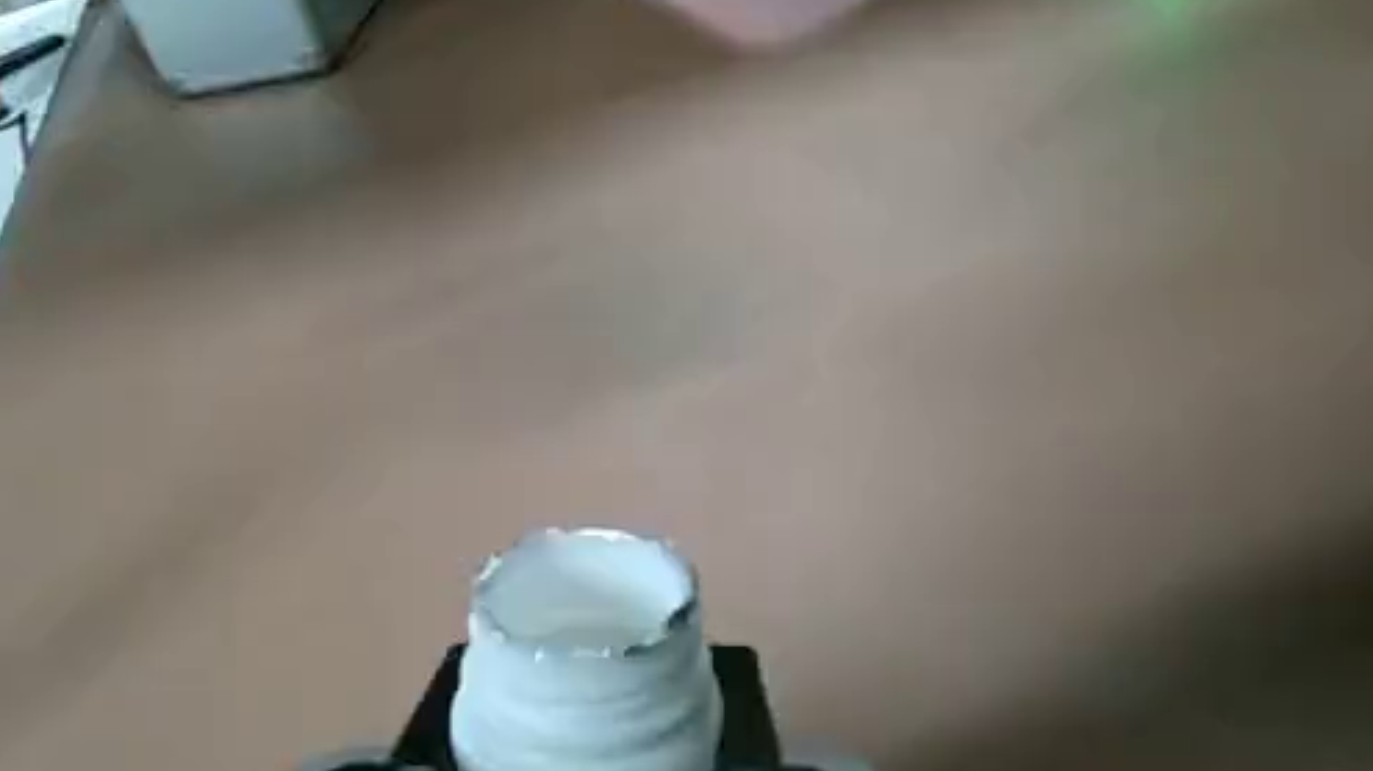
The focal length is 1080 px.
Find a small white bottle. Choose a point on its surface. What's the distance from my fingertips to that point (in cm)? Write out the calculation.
Where the fingertips would meet: at (605, 700), depth ≈ 15.6 cm
Small white bottle: at (586, 703), depth ≈ 11.5 cm
Ahead = object depth − fingertip depth = 11.5 − 15.6 = -4.1 cm
Right of the fingertips ≈ 0.0 cm
Down from the fingertips ≈ -1.3 cm
Total distance = √(ahead² + right² + down²) = √((-4.1)² + 0.0² + (-1.3)²) = 4.3 cm
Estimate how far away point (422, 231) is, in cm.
68.3
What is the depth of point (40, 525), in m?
0.54
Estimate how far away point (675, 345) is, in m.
0.54
